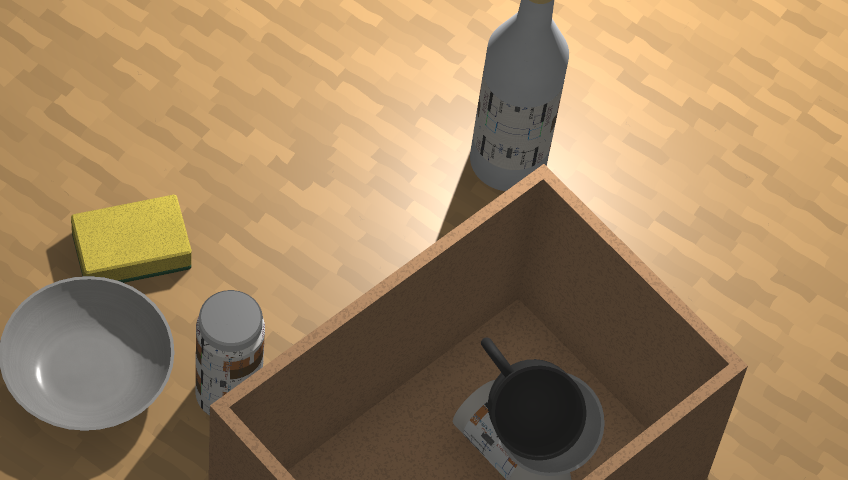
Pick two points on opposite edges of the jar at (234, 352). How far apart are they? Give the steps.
Physical span ≈ 6.0 cm
Endpoints: (196, 352), (263, 353)
Apparent span = sqrt((263 - 196)^2 + (353 - 352)^2) = 67 px
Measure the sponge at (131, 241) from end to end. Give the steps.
Physical span ≈ 10.3 cm
Endpoints: (77, 252), (185, 231)
Apparent span = sqrt((185 - 77)^2 + (252 - 231)^2) = 110 px
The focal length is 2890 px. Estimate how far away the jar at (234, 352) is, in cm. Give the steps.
Depth = focal length * physical span / apparent span = 2890 * 6.0 / 67 = 258.8 cm
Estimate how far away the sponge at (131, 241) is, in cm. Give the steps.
Depth = focal length * physical span / apparent span = 2890 * 10.3 / 110 = 270.6 cm
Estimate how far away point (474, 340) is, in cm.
270.9
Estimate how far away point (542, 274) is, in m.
2.662
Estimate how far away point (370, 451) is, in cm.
264.3
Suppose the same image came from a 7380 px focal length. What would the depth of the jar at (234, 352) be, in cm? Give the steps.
Depth = focal length * physical span / apparent span = 7380 * 6.0 / 67 = 660.9 cm
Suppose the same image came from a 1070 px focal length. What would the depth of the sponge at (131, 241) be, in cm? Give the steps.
Depth = focal length * physical span / apparent span = 1070 * 10.3 / 110 = 100.2 cm
